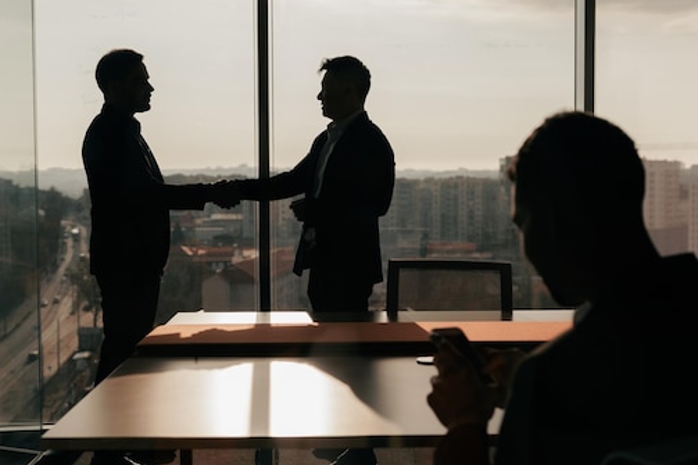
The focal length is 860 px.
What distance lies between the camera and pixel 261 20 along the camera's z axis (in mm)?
4265

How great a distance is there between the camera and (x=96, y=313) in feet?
13.5

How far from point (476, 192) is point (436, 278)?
1554mm

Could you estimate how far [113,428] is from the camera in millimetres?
1610

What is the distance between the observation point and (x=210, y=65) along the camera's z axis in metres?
4.26

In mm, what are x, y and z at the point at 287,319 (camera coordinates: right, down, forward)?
(-201, 288, 2841)

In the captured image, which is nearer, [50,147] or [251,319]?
[251,319]

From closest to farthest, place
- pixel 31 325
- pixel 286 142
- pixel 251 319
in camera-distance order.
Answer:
pixel 251 319
pixel 31 325
pixel 286 142

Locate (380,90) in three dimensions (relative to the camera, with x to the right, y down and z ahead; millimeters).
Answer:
(162, -721, 4392)

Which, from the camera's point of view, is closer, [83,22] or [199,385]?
[199,385]

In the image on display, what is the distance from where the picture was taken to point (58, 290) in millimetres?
3868

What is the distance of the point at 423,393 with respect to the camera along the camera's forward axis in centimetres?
189

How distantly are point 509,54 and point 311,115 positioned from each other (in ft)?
3.55

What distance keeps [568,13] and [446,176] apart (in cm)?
107

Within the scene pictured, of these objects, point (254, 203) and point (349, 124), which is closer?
point (349, 124)

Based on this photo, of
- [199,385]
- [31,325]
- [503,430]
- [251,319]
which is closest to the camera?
[503,430]

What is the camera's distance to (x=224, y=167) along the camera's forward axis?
14.2 feet

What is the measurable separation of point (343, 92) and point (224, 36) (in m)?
0.96

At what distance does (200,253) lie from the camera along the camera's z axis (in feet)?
14.3

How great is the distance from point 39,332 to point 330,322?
4.89ft

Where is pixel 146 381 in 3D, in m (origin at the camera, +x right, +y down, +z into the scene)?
(-0.47, 0.35, 2.01)

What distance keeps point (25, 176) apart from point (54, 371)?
3.22 feet

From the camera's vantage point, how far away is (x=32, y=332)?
350cm
